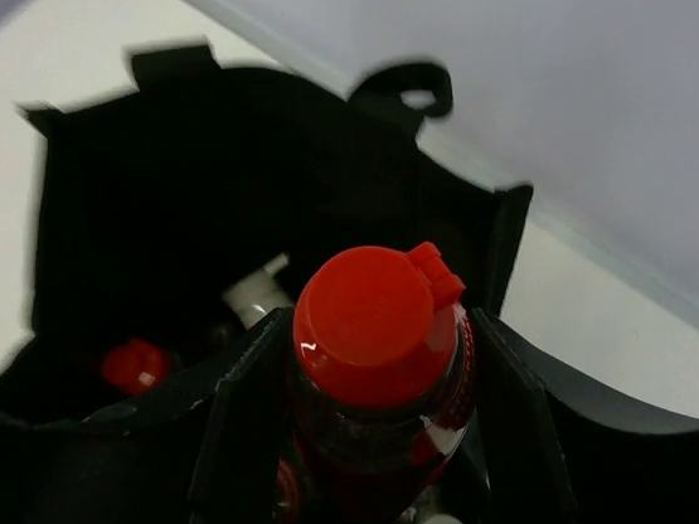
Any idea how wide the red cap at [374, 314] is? 36mm
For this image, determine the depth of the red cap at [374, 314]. 105mm
